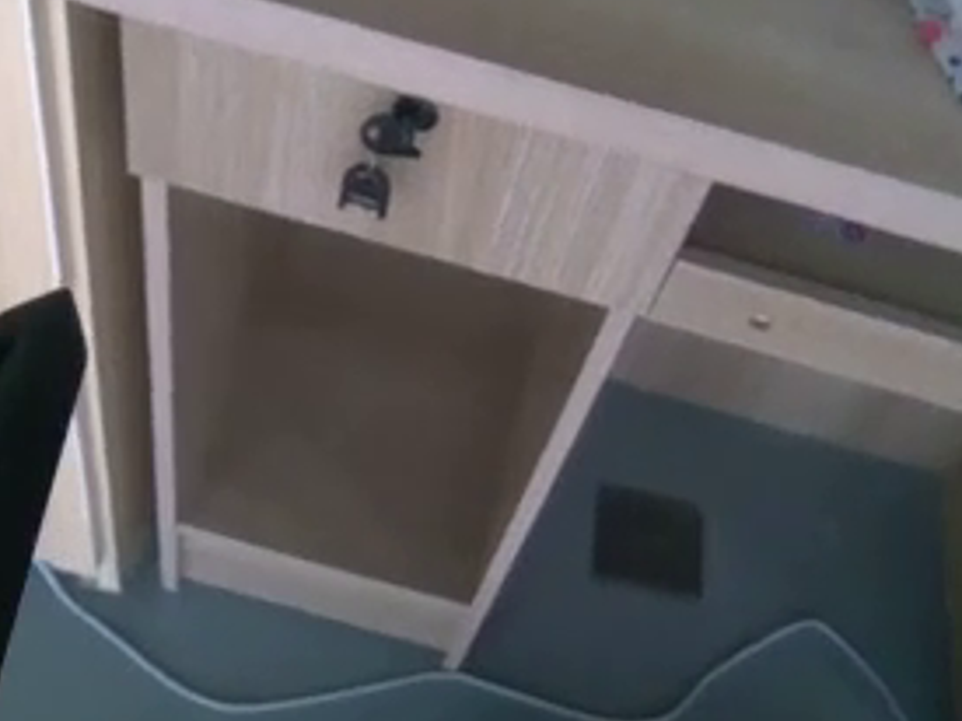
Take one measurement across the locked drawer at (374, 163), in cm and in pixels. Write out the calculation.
Physical size ≈ 28.7 cm
Endpoints: (126, 94), (675, 248)
Size in the image = √((675 − 126)² + (248 − 94)²) = 570 px
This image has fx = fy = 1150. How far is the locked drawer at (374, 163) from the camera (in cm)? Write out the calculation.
Distance from the camera = focal length × physical size ÷ size in the image = 1150 × 28.7 ÷ 570 = 57.9 cm
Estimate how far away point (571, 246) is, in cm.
59.4
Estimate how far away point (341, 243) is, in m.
1.197
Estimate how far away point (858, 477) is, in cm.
128.7
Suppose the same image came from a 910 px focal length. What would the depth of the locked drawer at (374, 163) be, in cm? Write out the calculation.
Distance from the camera = focal length × physical size ÷ size in the image = 910 × 28.7 ÷ 570 = 45.8 cm
